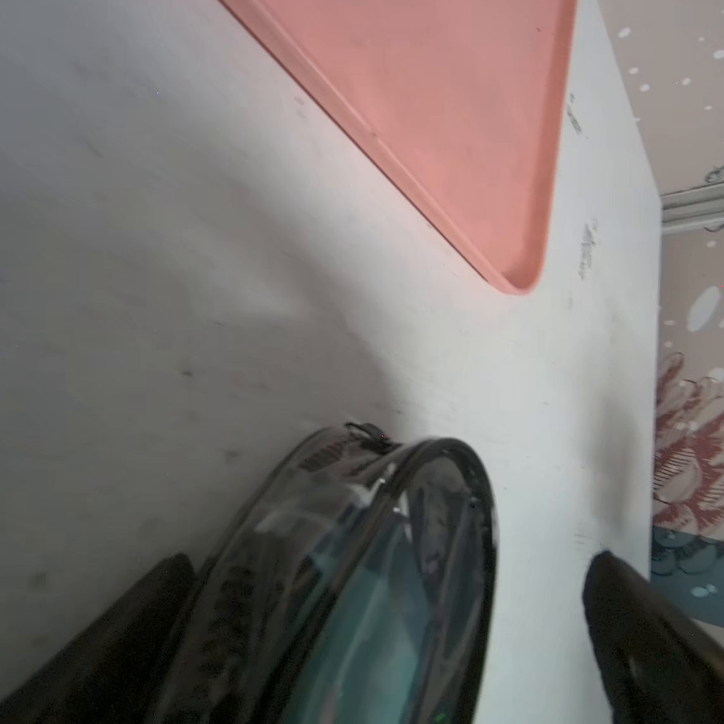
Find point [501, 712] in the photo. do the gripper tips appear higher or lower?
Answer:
higher
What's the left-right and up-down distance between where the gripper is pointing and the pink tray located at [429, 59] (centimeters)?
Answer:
right by 1.7, up by 10.4
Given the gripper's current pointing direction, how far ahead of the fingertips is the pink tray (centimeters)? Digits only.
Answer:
13.5
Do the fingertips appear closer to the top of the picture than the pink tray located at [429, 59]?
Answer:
no
